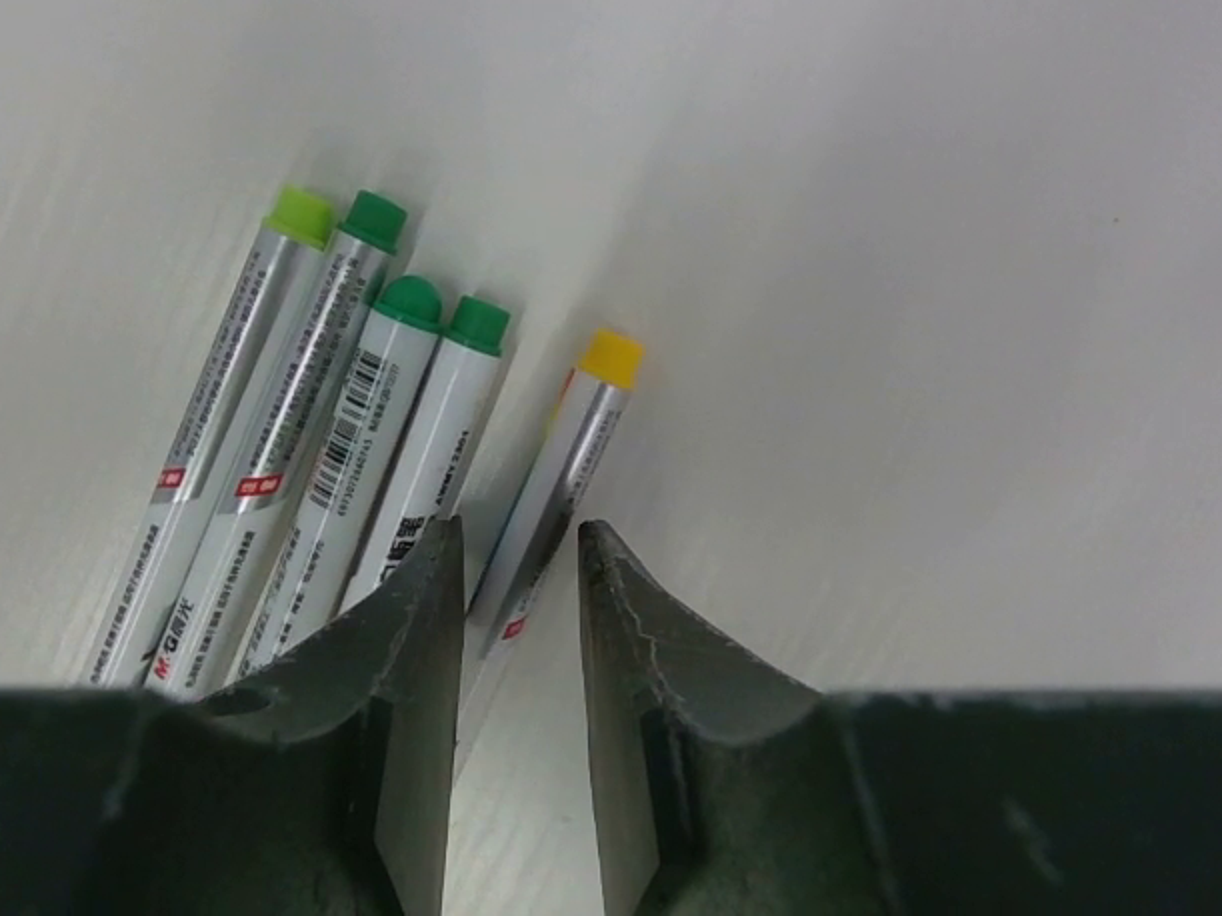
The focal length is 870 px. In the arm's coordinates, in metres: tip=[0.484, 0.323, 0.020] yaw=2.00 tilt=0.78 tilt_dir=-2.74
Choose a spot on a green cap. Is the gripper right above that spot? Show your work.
Green cap: pixel (479, 321)
Spot straight below the gripper: (520, 536)
Gap right in the image ≈ -0.007 m
Gap up in the image ≈ 0.037 m
Image right, in the arm's axes = (cos(yaw), sin(yaw)) = (cos(2.00), sin(2.00)) = (-0.416, 0.909)
Image up, in the arm's axes = (-sin(yaw), cos(yaw)) = (-0.909, -0.416)
Move = gap right × image right + gap up × image up = -0.007 × (-0.416, 0.909) + 0.037 × (-0.909, -0.416) = (-0.031, -0.022) m
Target = tip + move = (0.484, 0.323) + (-0.031, -0.022) = (0.453, 0.301) m
Distance to move = √((-0.031)² + (-0.022)²) = 0.038 m
Lined up (within 0.02 m)? 0.038 ≥ 0.02, so no
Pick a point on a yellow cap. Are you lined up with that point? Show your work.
Yellow cap: pixel (613, 355)
Spot straight below the gripper: (520, 536)
Gap right in the image ≈ 0.015 m
Gap up in the image ≈ 0.031 m
Image right, in the arm's axes = (cos(yaw), sin(yaw)) = (cos(2.00), sin(2.00)) = (-0.416, 0.909)
Image up, in the arm's axes = (-sin(yaw), cos(yaw)) = (-0.909, -0.416)
Move = gap right × image right + gap up × image up = 0.015 × (-0.416, 0.909) + 0.031 × (-0.909, -0.416) = (-0.034, 0.001) m
Target = tip + move = (0.484, 0.323) + (-0.034, 0.001) = (0.450, 0.324) m
Distance to move = √((-0.034)² + 0.001²) = 0.034 m
Lined up (within 0.02 m)? 0.034 ≥ 0.02, so no
